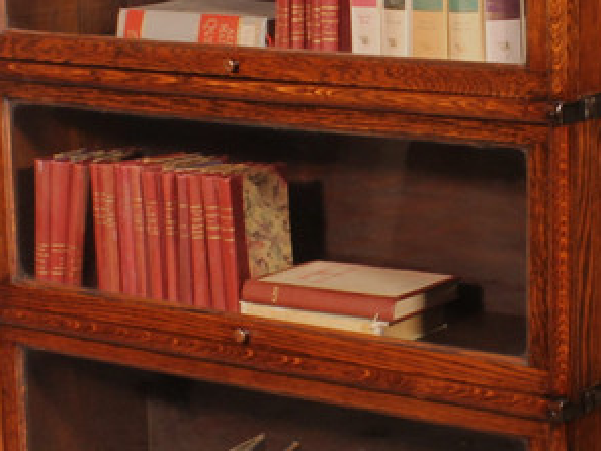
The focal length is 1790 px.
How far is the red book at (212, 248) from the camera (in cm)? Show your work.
Endpoints: (209, 169), (216, 311)
Real span: about 21.1 cm
Span in the image = sqrt((216 - 209)^2 + (311 - 169)^2) = 142 px
Distance = focal length * real span / span in the image = 1790 * 21.1 / 142 = 266.0 cm
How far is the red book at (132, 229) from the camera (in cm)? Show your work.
Endpoints: (128, 160), (133, 297)
Real span: about 20.8 cm
Span in the image = sqrt((133 - 128)^2 + (297 - 160)^2) = 137 px
Distance = focal length * real span / span in the image = 1790 * 20.8 / 137 = 271.8 cm
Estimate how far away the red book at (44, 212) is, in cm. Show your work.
Endpoints: (43, 158), (42, 280)
Real span: about 19.0 cm
Span in the image = sqrt((43 - 42)^2 + (280 - 158)^2) = 122 px
Distance = focal length * real span / span in the image = 1790 * 19.0 / 122 = 278.8 cm
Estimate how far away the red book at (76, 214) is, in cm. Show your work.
Endpoints: (80, 159), (75, 286)
Real span: about 19.8 cm
Span in the image = sqrt((80 - 75)^2 + (286 - 159)^2) = 127 px
Distance = focal length * real span / span in the image = 1790 * 19.8 / 127 = 279.1 cm
